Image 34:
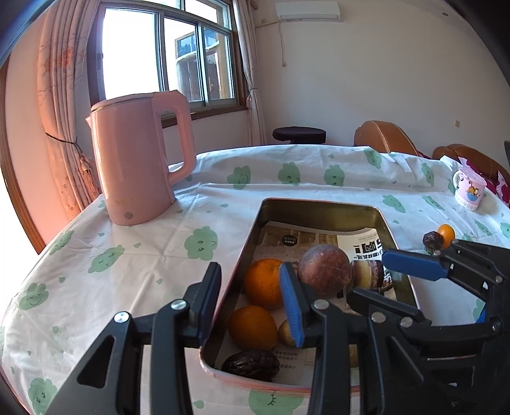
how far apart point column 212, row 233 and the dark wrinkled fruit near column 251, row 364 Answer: 18.8 centimeters.
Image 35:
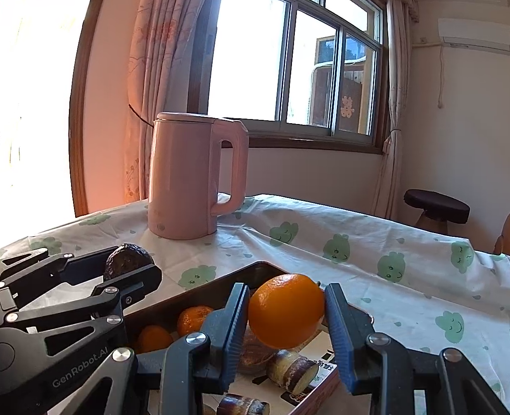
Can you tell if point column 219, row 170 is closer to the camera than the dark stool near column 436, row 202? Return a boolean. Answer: True
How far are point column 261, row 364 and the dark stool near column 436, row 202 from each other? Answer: 200.0 centimeters.
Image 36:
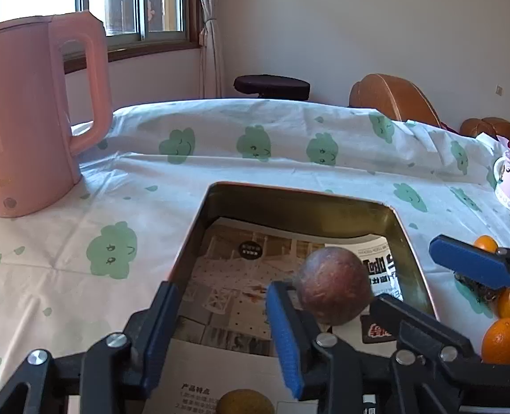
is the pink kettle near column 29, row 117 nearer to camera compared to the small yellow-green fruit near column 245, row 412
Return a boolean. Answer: False
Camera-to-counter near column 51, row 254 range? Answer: 18.0 centimeters.
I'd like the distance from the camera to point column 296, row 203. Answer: 21.3 centimeters.
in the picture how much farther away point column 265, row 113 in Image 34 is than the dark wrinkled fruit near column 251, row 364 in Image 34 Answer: 219.8 centimeters.
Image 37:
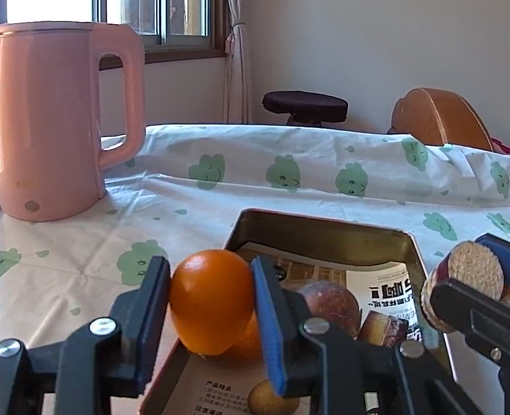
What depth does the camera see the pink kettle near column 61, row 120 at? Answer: 27.8 centimeters.
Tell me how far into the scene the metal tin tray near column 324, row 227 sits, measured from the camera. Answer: 26.6 centimeters.
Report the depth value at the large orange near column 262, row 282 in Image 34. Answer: 14.8 centimeters.
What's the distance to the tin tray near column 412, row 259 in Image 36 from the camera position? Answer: 15.6 centimeters.
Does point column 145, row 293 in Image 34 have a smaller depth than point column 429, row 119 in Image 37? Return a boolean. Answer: True
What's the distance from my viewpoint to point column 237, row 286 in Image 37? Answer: 11.1 centimeters.
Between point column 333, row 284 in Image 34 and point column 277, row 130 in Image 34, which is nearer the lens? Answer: Point column 333, row 284 in Image 34.
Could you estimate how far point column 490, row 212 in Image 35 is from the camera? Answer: 153.2 centimeters.
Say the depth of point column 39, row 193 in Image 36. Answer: 22.5 centimeters.
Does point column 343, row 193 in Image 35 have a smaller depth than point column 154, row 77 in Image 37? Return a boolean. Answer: False
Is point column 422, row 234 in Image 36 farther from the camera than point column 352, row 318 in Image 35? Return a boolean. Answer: True
